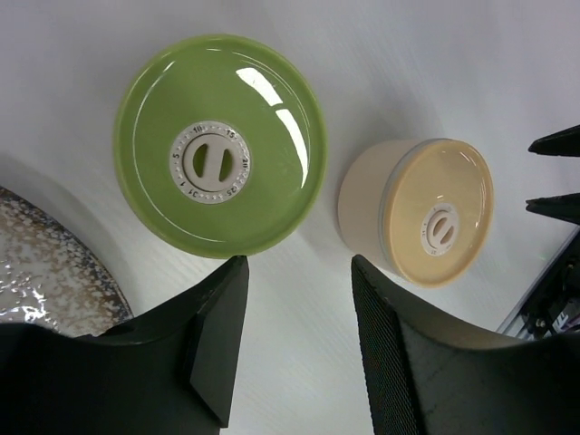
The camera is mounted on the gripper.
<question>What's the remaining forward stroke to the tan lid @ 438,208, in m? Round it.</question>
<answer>0.10 m</answer>
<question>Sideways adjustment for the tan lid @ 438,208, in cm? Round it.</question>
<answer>right 11 cm</answer>
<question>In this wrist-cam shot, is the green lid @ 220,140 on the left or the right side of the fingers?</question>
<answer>left</answer>
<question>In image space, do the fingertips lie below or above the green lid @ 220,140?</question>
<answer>below</answer>
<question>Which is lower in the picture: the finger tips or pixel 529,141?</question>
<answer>the finger tips</answer>
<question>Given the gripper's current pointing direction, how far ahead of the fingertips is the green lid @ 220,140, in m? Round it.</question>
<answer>0.06 m</answer>
